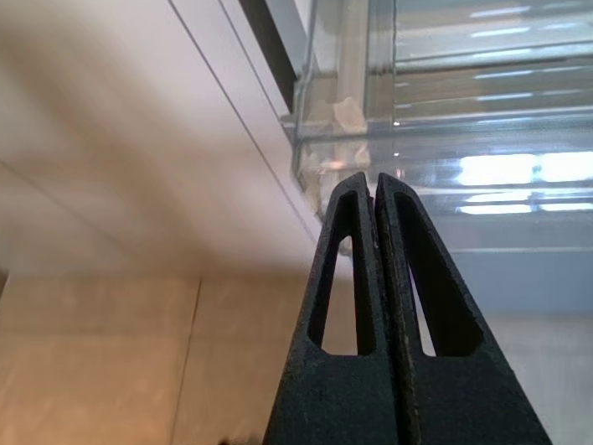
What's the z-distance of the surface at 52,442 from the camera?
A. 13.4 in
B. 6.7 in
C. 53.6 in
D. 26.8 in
C
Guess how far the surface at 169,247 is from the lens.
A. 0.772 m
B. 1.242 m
B
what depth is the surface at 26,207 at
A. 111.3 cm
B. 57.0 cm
A
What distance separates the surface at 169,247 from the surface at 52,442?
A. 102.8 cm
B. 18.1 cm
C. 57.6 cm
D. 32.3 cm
C
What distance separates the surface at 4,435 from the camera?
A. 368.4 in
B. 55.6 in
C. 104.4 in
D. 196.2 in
B
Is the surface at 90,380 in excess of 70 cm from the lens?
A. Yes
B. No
A
